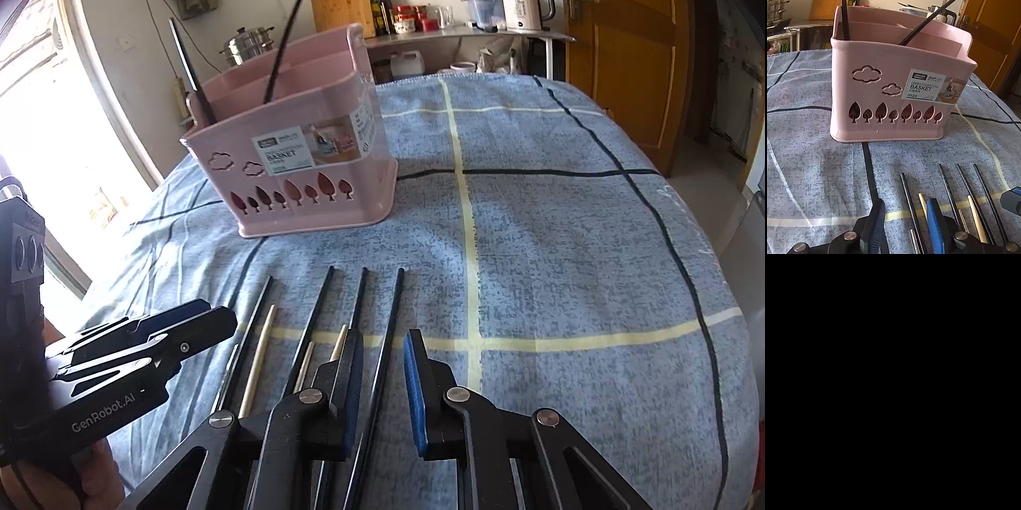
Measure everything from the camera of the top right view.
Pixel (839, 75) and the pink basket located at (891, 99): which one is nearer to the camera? pixel (839, 75)
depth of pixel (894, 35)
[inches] 6.4 inches
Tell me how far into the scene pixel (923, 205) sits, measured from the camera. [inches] 5.4 inches
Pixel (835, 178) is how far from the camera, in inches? 5.6 inches
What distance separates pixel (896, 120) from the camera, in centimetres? 18.9 centimetres
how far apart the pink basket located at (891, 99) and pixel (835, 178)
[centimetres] 9.3 centimetres
